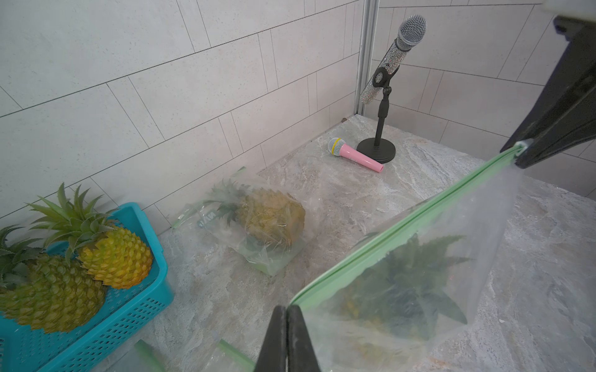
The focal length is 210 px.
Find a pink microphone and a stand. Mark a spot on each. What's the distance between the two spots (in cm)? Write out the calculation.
Pink microphone: pixel (354, 154), depth ~ 61.2 cm
Stand: pixel (383, 110), depth ~ 55.4 cm
Difference across the image ~ 11.5 cm
Depth difference = 61.2 - 55.4 = 5.8 cm
Distance = sqrt(difference across the image**2 + depth difference**2) = sqrt(11.5**2 + 5.8**2) = 12.9 cm
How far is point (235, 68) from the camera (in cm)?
49.0
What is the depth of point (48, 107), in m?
0.346
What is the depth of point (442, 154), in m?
0.605
